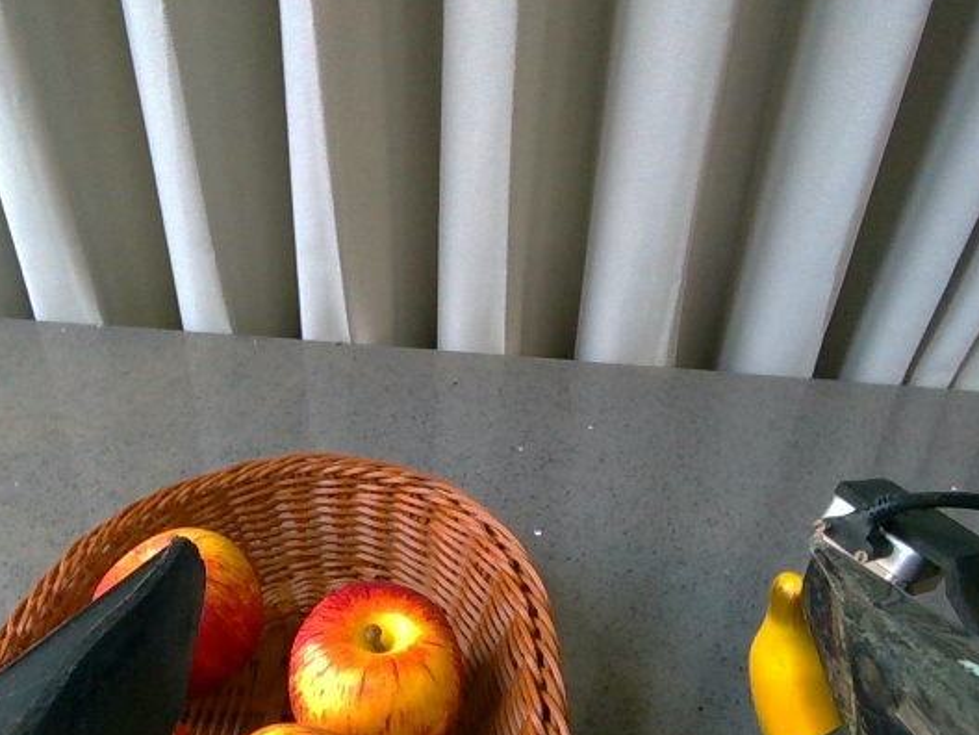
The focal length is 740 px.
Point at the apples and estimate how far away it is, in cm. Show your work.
Position in the image: (375, 669)
Opposite edges: (303, 624), (456, 719)
Size in the image = √((456 − 303)² + (719 − 624)²) = 180 px
Physical size ≈ 7.0 cm
Depth = focal length × physical size / size in the image = 740 × 7.0 / 180 = 28.8 cm
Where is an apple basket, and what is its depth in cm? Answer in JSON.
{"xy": [527, 696], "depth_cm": 28.5}
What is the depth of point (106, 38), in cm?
60.7
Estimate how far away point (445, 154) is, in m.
0.582
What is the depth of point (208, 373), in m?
0.651
